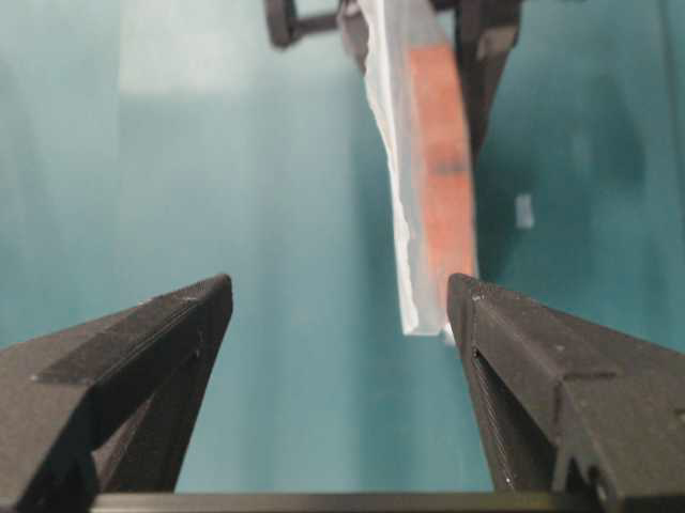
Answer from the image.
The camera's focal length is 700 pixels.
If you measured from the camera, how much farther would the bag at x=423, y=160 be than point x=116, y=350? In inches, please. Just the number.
7.9
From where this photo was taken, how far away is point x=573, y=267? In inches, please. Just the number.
15.3
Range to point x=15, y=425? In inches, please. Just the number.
3.2
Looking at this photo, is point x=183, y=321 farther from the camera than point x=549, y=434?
Yes
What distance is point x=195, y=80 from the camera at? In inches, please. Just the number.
17.2
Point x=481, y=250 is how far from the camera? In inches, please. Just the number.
15.6
